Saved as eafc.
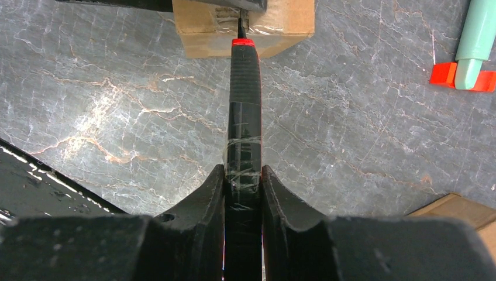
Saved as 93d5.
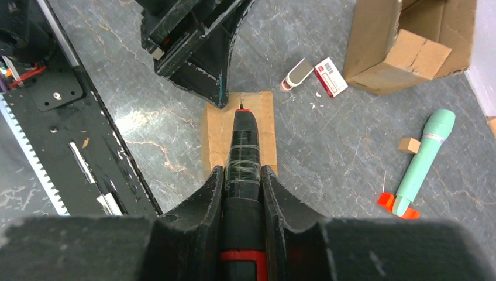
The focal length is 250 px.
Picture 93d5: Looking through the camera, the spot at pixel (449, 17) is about 15.6 inches away.
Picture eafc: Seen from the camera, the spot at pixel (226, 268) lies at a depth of 4.1 inches.
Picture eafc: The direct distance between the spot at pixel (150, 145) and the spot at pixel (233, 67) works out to 7.3 inches.
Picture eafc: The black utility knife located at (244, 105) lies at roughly 5.0 inches from the camera.
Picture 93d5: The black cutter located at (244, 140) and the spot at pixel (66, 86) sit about 15.3 inches from each other.
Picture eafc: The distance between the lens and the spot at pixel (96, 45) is 10.1 inches.
